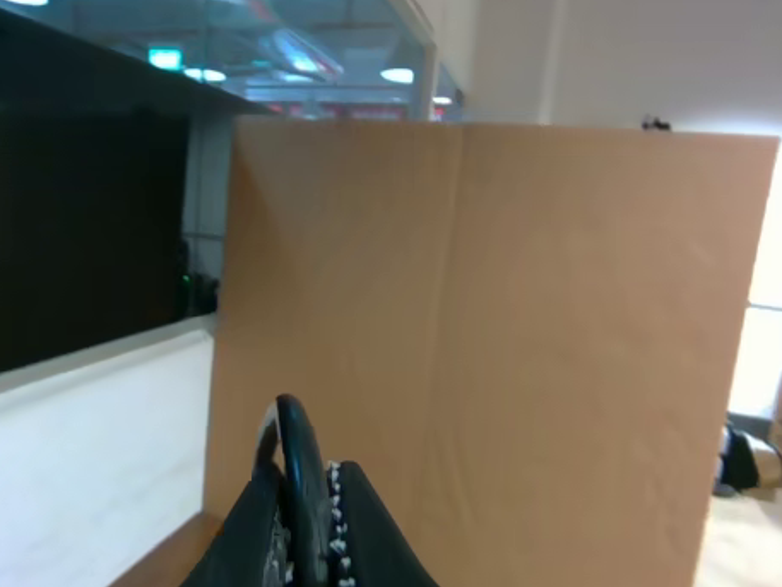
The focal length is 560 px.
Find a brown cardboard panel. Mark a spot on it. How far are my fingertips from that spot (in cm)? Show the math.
Where the fingertips would meet: at (304, 493), depth ≈ 9.5 cm
Brown cardboard panel: at (493, 312), depth ≈ 87.0 cm
Ahead = object depth − fingertip depth = 87.0 − 9.5 = 77.5 cm
Right of the fingertips ≈ 28.8 cm
Down from the fingertips ≈ -0.9 cm
Distance = √(ahead² + right² + down²) = √(77.5² + 28.8² + (-0.9)²) = 82.7 cm
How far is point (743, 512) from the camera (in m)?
3.006
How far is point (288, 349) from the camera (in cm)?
101.0
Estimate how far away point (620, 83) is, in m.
3.254
